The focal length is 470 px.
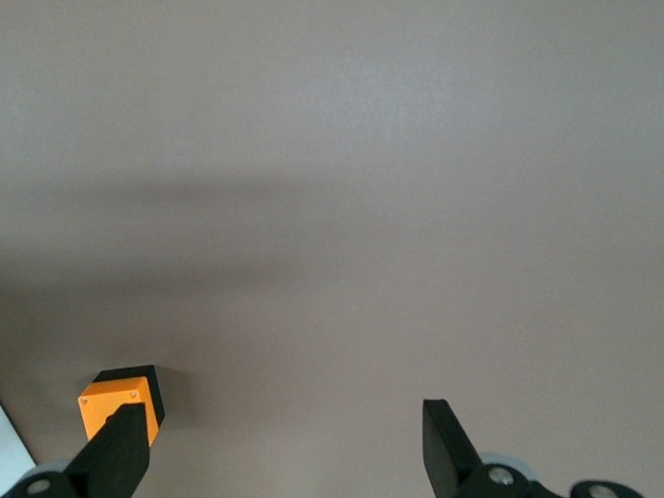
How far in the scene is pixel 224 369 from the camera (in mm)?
603

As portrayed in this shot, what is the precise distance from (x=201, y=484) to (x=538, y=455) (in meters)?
0.47

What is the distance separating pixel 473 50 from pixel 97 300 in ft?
1.77

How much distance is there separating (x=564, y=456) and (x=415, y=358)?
266mm

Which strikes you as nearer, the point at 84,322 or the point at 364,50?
the point at 364,50

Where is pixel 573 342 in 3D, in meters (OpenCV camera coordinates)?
(0.317, 0.123, 0.624)

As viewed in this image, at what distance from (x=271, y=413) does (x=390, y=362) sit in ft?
0.56

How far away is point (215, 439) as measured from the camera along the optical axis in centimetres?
62.7

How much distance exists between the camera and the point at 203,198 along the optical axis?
1.803 feet

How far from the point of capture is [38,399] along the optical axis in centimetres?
59.6

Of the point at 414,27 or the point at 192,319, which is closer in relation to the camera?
the point at 414,27

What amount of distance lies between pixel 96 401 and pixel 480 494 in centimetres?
54.5

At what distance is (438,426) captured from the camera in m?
0.14

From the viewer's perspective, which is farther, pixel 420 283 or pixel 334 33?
pixel 420 283

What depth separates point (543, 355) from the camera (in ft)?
2.06

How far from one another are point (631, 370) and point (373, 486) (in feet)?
1.26

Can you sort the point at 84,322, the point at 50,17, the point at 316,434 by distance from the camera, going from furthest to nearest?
the point at 316,434, the point at 84,322, the point at 50,17

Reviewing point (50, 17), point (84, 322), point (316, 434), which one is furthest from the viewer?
point (316, 434)

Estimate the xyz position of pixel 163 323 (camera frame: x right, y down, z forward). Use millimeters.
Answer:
(-212, 94, 583)

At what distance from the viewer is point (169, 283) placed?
0.57m

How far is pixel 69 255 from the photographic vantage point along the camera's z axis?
0.56 metres

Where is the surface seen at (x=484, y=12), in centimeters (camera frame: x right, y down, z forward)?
(17.0, -26.4, 52.0)

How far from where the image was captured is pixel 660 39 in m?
0.54
